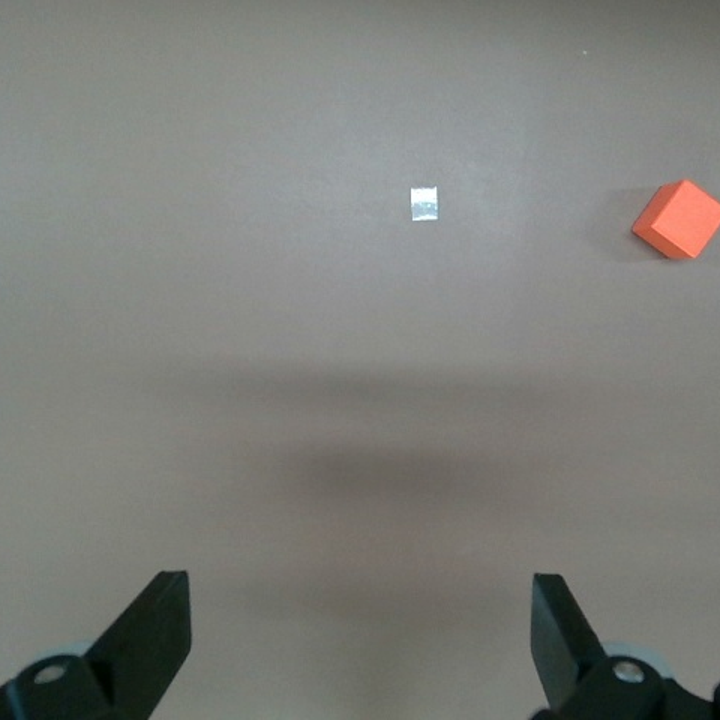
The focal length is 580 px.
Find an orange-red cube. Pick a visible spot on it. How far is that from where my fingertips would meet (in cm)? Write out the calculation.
Where the fingertips would meet: pixel (362, 586), depth ≈ 16.4 cm
Orange-red cube: pixel (681, 218), depth ≈ 49.8 cm
Ahead = object depth − fingertip depth = 49.8 − 16.4 = 33.4 cm
Right of the fingertips ≈ 25.4 cm
Down from the fingertips ≈ -19.0 cm
Total distance = √(ahead² + right² + down²) = √(33.4² + 25.4² + (-19.0)²) = 46.1 cm
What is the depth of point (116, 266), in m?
0.56
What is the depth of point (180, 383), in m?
0.57
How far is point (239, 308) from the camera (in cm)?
56.1
